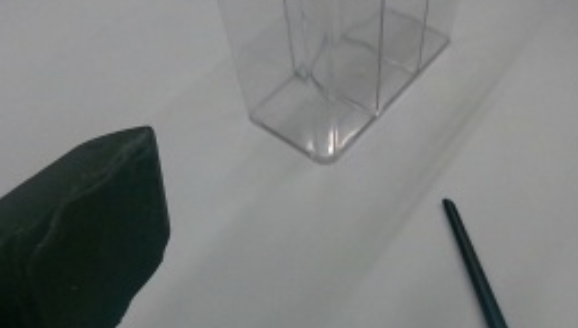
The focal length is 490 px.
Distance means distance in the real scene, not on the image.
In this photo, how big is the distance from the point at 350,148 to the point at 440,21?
8.9cm

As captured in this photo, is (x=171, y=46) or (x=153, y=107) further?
(x=171, y=46)

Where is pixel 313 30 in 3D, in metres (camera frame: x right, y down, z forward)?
(0.010, -0.052, 0.191)

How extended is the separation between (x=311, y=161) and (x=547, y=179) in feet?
0.39

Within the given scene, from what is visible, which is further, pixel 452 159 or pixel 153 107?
pixel 153 107

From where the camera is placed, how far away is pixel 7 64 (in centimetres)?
32.7

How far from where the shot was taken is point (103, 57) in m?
0.32

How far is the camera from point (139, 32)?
33.5 centimetres

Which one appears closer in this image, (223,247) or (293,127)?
(223,247)

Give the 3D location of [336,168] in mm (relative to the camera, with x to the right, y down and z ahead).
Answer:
(25, 2, 250)

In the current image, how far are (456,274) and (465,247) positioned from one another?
0.01m

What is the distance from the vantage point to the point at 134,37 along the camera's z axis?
33.3 centimetres

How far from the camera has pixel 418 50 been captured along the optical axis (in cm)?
26.4

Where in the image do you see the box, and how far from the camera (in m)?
(338, 21), 0.189 m

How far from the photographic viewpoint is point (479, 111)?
0.26m

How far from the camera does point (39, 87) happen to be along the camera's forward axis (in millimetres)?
312

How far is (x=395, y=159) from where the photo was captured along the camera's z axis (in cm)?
24.9

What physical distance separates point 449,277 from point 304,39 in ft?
0.39
